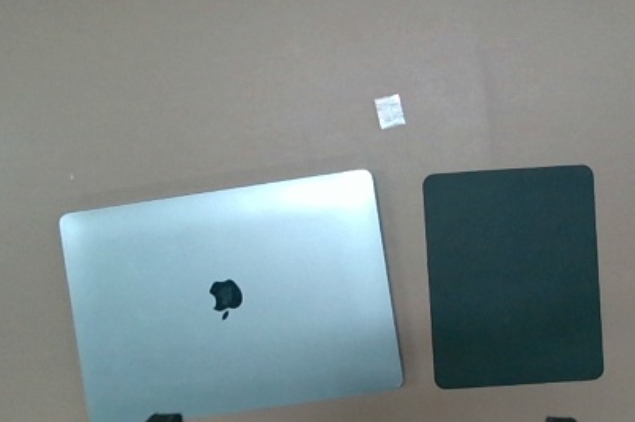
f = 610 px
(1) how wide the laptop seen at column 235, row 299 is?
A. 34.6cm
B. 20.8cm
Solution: B. 20.8cm
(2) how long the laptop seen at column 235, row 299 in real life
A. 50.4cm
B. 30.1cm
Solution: B. 30.1cm
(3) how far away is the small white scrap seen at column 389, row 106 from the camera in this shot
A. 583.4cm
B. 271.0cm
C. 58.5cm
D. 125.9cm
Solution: C. 58.5cm
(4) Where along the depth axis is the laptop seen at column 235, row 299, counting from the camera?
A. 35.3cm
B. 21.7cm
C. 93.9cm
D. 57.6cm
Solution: D. 57.6cm
